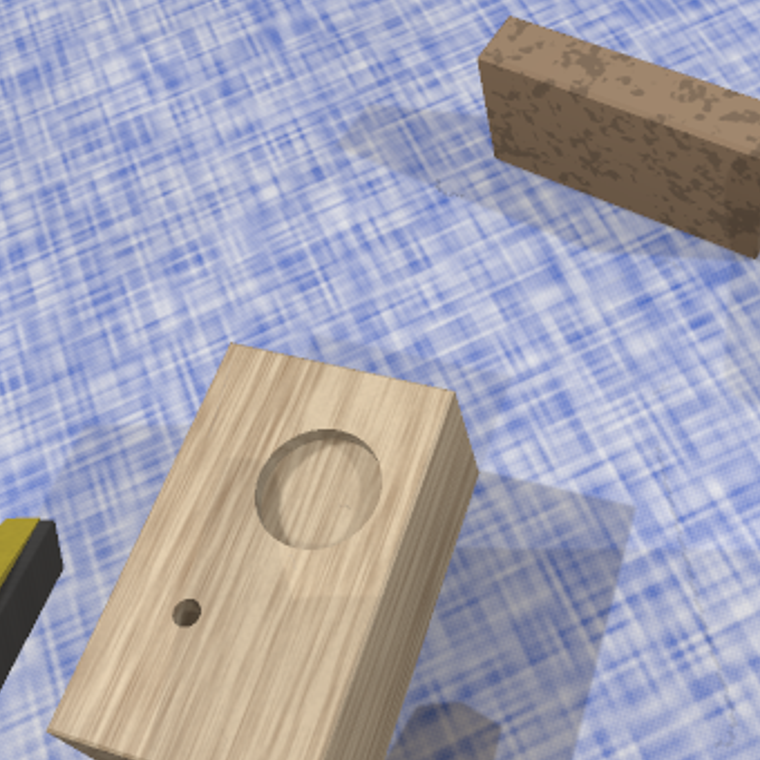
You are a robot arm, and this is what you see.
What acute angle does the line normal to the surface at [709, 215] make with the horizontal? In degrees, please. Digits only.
0

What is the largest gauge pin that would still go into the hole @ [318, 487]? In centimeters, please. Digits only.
2.0

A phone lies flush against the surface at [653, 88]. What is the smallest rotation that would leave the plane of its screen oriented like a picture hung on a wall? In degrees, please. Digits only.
90

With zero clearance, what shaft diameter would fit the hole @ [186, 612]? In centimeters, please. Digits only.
0.4

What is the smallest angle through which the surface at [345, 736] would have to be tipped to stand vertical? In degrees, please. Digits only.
0

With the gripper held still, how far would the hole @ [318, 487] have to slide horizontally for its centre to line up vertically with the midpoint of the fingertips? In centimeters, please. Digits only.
3.9

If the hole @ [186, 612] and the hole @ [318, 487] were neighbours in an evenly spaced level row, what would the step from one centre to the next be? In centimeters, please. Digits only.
2.6

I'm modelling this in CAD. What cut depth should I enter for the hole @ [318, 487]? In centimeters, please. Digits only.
0.4

